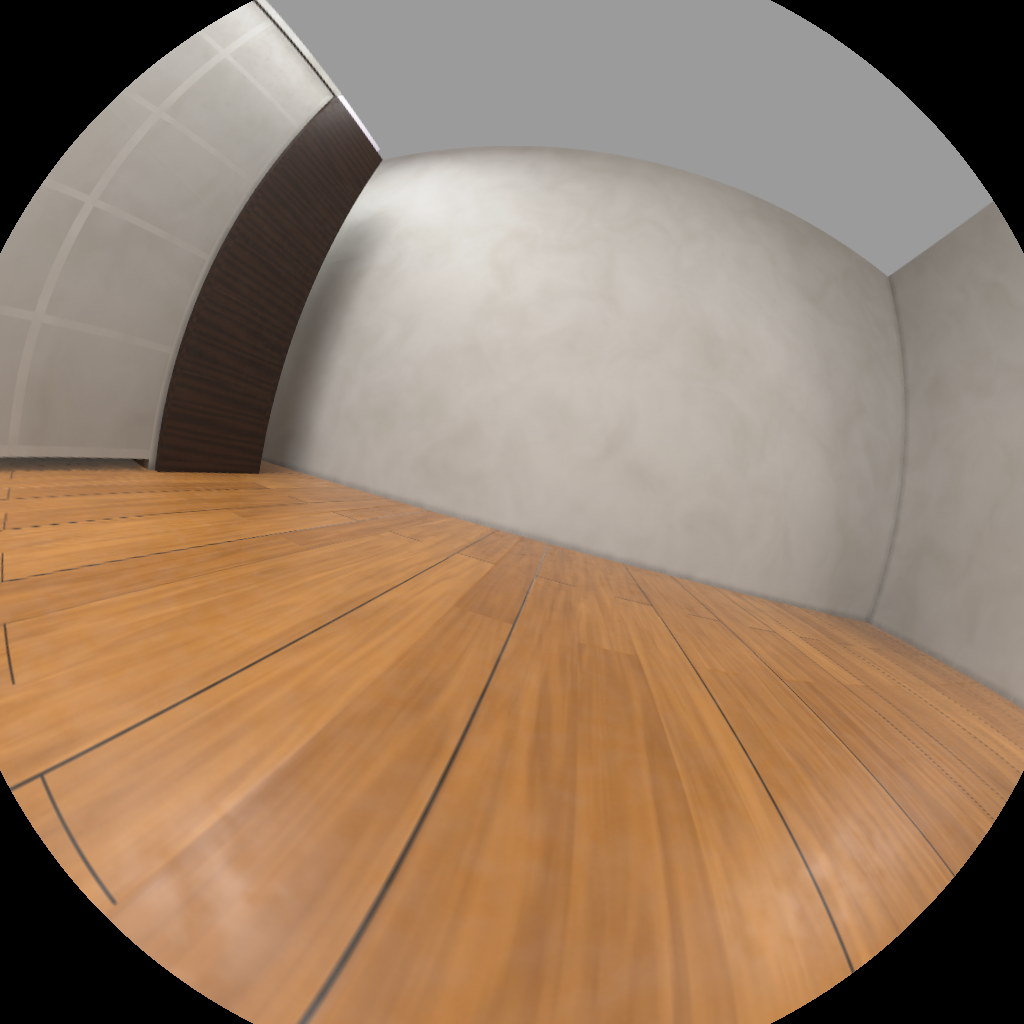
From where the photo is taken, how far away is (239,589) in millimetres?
479

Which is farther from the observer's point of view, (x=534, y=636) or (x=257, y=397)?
(x=257, y=397)

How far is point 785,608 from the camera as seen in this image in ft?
4.846

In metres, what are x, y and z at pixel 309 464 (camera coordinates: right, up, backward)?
(-1.383, 0.324, -2.070)

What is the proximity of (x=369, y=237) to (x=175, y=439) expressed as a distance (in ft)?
6.711

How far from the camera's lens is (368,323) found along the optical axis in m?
1.940

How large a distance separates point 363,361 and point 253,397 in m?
0.780

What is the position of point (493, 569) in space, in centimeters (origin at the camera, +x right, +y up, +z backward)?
(-5.9, -18.4, -109.5)

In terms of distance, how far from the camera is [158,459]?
937mm

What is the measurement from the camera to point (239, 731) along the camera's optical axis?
221mm

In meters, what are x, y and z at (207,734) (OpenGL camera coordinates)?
(-0.300, -0.219, -0.193)

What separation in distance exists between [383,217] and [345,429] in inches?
70.19

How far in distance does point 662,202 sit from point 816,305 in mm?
1288

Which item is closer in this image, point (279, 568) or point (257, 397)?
point (279, 568)

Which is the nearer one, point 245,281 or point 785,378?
point 245,281

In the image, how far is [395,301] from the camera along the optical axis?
189.9cm

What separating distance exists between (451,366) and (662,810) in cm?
205.6

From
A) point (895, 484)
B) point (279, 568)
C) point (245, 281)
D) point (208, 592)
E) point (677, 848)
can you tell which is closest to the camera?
point (677, 848)

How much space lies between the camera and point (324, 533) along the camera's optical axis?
96.4 centimetres

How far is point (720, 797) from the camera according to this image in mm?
265

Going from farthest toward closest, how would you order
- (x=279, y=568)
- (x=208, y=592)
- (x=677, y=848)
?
1. (x=279, y=568)
2. (x=208, y=592)
3. (x=677, y=848)

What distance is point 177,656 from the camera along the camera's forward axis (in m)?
0.260

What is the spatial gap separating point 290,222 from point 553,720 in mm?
2294
